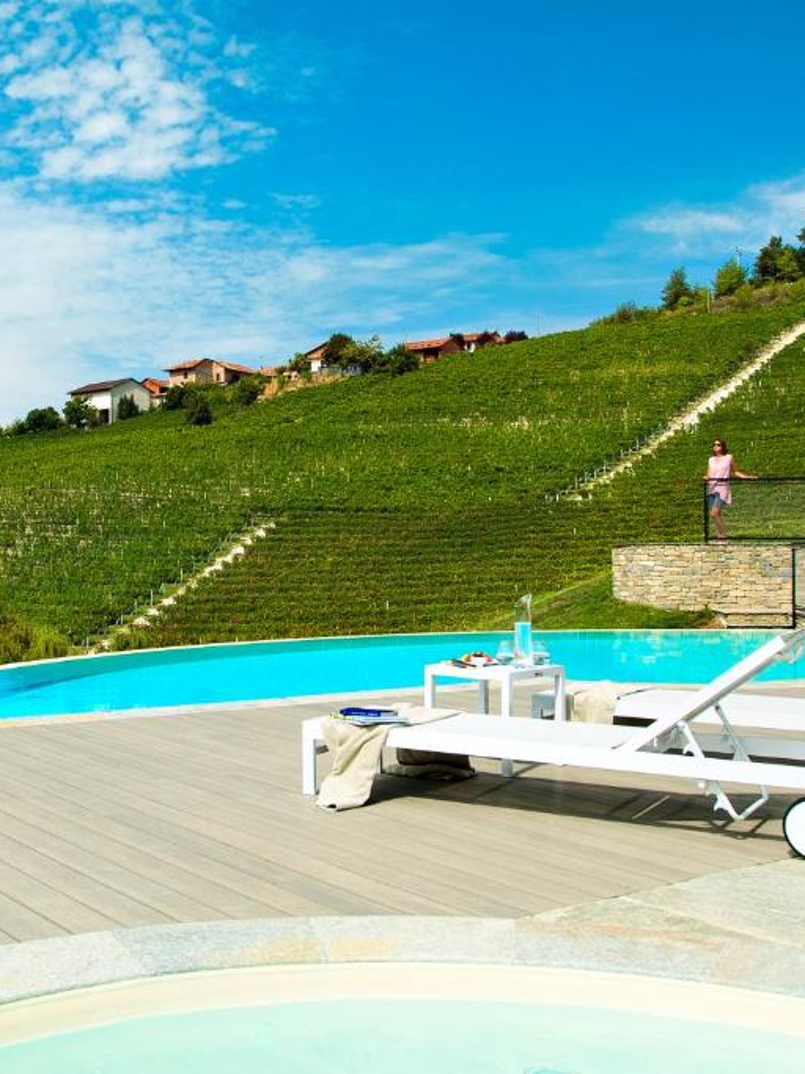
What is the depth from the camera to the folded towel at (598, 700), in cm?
621.9
